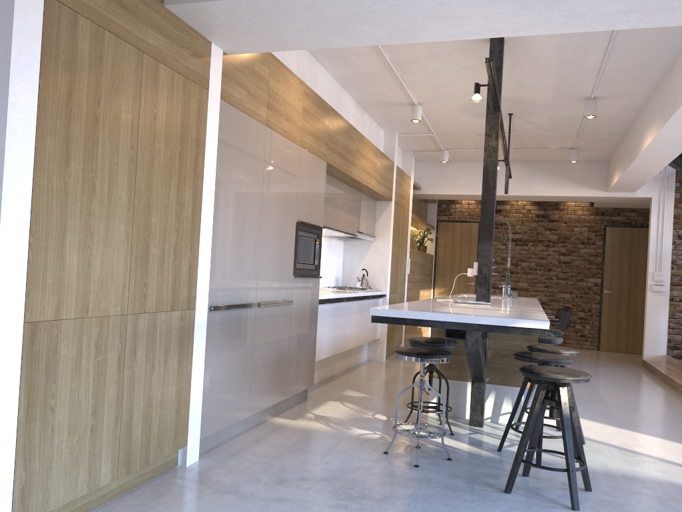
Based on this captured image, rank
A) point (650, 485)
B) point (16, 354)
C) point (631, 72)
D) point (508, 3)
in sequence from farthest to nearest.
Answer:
point (631, 72)
point (650, 485)
point (508, 3)
point (16, 354)

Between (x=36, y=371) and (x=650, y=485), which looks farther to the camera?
(x=650, y=485)

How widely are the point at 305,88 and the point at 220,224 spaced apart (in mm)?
1609

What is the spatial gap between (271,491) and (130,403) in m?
0.79

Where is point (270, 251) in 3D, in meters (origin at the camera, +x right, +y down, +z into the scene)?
(-0.47, -0.10, 3.99)

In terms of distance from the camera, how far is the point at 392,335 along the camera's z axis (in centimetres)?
777

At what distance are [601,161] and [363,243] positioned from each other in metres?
3.76

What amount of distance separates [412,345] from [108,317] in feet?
7.31

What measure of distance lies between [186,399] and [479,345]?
175 centimetres

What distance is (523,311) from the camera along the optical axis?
3.35 m

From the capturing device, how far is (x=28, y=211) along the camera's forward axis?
6.75ft

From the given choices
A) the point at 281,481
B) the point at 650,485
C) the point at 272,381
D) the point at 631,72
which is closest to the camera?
the point at 281,481

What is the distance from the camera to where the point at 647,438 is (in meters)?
4.27

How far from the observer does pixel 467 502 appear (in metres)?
2.85

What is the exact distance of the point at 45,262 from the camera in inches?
84.3

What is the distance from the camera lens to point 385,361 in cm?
732

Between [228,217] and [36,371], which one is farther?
[228,217]

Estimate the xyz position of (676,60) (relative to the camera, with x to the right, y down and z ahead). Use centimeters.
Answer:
(257, -157, 453)

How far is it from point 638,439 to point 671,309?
15.1 feet

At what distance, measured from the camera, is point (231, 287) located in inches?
137

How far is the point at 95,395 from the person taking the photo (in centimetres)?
243

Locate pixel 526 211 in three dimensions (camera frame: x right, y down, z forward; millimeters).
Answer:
(3263, -939, 10389)

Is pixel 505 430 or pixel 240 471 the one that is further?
pixel 505 430
